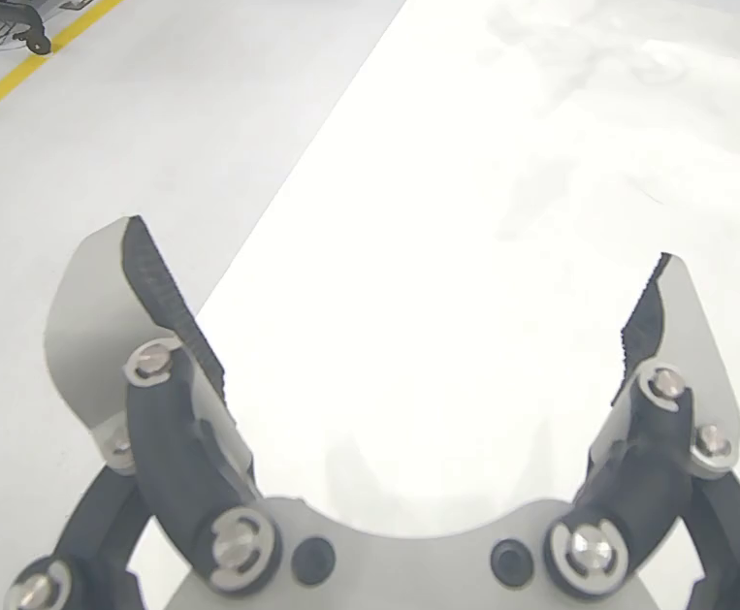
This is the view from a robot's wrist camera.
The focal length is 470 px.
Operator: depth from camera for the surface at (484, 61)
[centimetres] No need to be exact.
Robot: ~44 centimetres
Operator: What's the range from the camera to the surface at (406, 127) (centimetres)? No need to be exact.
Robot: ~41 centimetres
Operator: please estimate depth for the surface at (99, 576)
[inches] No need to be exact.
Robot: ~3 inches
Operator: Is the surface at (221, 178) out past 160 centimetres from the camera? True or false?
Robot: false
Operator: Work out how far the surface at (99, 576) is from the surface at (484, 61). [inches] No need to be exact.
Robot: ~19 inches
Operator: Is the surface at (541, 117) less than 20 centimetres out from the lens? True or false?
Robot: false
